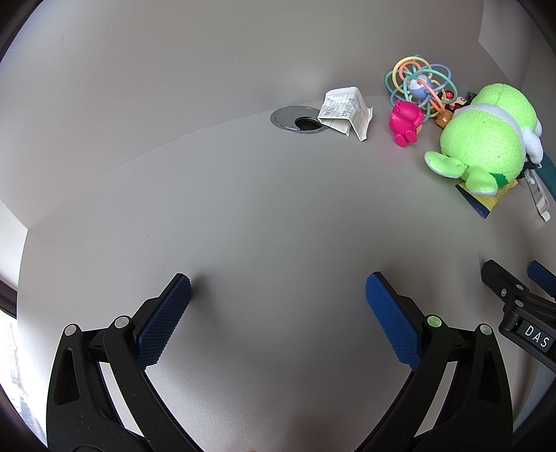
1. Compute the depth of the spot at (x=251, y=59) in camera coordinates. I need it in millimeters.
170mm
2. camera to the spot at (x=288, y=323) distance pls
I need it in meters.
0.105m
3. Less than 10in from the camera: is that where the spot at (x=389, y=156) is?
yes
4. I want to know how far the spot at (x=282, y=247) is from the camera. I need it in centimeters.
13.0cm
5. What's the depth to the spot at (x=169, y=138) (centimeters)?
19.3cm
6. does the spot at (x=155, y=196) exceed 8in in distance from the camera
no
